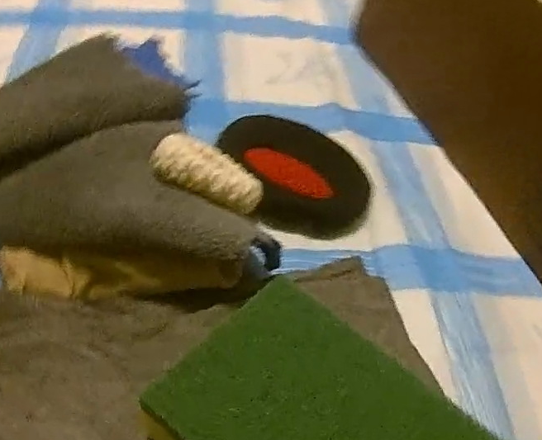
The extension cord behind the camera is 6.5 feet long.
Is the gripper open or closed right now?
Can't tell from this view
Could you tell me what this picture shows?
It shows a green scouring sponge, some grey cloth, a cream-coloured knobbly object and a black oval item with a red centre, with a dark brown shape at the upper right.
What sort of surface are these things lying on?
They are lying on a white fabric or sheet with a blue checked pattern.
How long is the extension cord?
6.5 feet
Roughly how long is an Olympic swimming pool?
50 metres
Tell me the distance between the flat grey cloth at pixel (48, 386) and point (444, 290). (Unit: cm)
It's about 18.4 cm.
